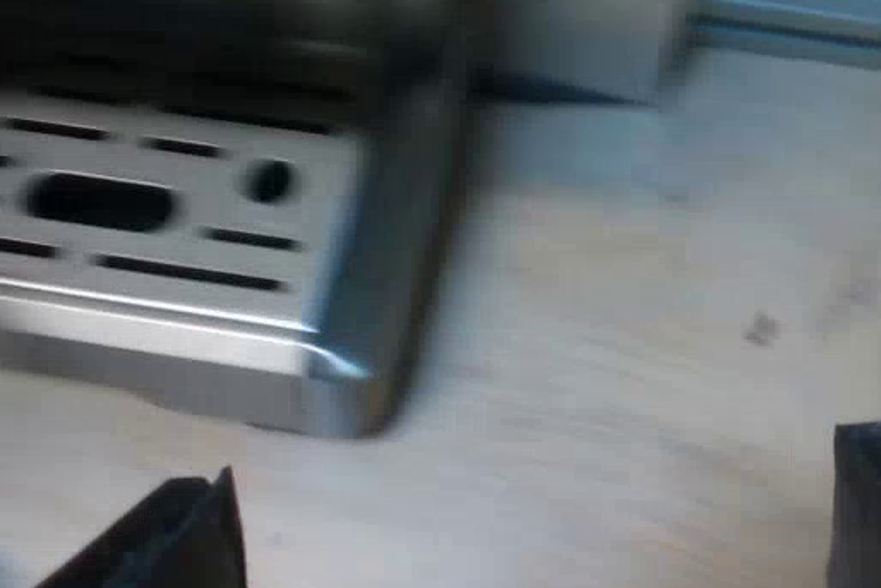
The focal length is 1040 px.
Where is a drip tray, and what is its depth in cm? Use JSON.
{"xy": [153, 252], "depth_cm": 36.2}
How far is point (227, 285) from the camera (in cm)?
35.7
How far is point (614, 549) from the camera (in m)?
0.372
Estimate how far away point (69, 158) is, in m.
0.380
